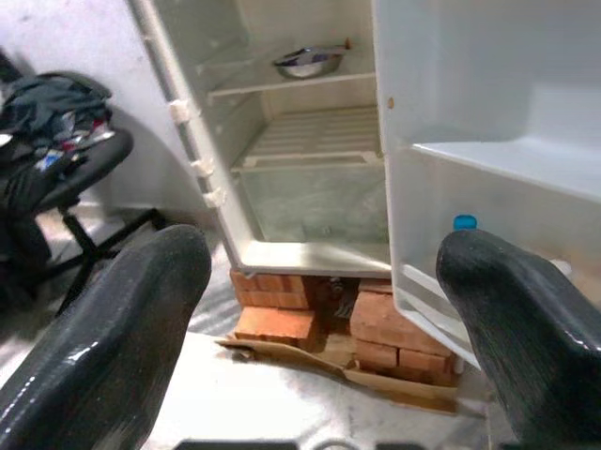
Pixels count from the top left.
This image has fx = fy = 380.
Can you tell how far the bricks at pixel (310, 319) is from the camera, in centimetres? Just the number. 95.8
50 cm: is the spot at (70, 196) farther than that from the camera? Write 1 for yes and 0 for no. 1
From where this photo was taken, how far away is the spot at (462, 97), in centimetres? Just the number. 46.4
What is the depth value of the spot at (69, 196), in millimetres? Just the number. 1010
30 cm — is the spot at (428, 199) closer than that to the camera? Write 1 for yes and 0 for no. 0
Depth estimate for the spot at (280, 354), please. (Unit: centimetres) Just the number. 94.1
